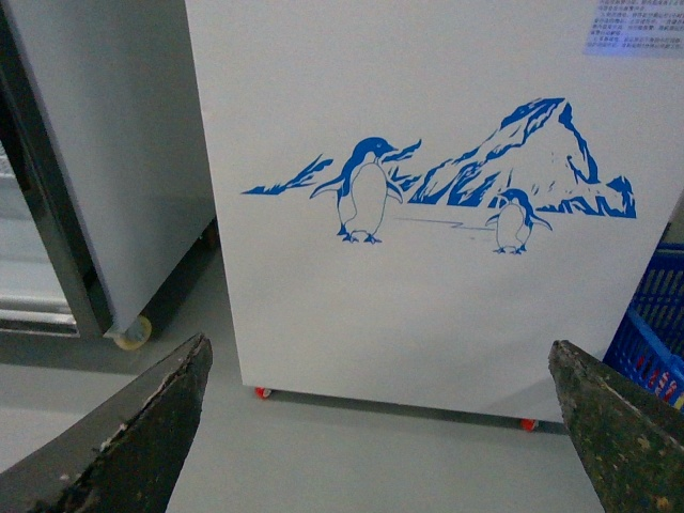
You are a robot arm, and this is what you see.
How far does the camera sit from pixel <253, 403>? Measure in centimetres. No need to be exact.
70
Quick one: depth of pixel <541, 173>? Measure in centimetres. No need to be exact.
42
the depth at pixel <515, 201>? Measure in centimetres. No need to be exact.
44
